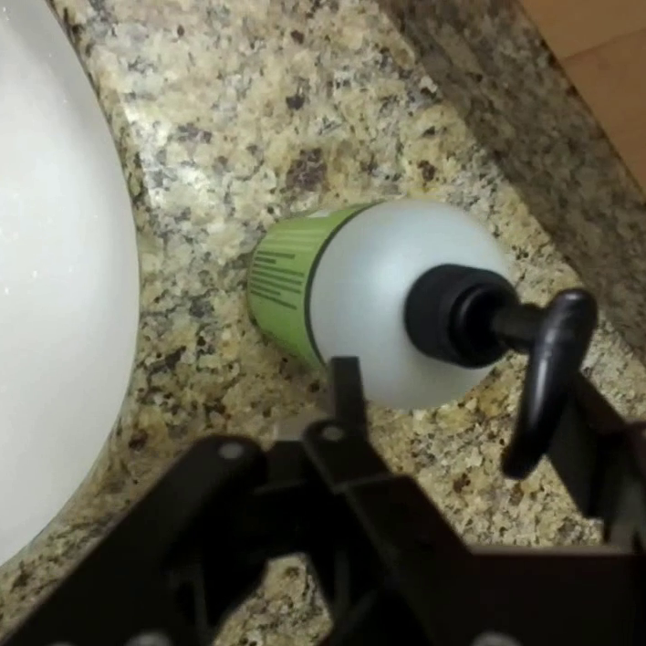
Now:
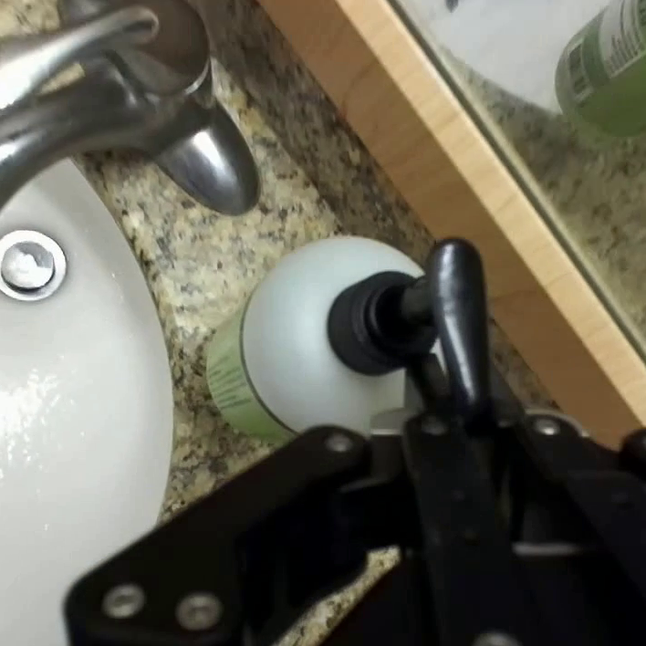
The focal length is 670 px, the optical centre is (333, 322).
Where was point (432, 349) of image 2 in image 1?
moved
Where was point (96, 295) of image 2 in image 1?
[29, 101]
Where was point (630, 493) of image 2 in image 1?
on the gripper
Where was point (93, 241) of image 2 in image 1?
[17, 27]
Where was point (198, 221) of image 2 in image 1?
out of view
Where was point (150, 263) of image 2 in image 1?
[80, 30]
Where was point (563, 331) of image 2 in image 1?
out of view
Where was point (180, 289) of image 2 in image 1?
[128, 69]
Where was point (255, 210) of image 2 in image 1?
out of view
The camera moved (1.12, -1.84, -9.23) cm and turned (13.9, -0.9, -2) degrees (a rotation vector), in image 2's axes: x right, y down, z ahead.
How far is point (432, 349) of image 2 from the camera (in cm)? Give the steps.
In image 1: it moved, so can't triangulate
Depth ≈ 17.0 cm
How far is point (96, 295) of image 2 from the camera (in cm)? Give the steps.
In image 1: (29, 101)
Lens distortion: small
Without the rotation = (29, 101) rotated by (-13.9, 0.9, 2) degrees = (61, 262)
Shift in x = 61 − 96 = -35 px
Pixels from centre = 61 − 333 = -272 px
Depth = (focal length × move right − pixels from centre × move ahead) / shift = (670 × 1.12 − (-272) × (-9.23)) / (-35) = (750.4 − 2510.56) / (-35) = -1760.16 / (-35) = 50.3 cm
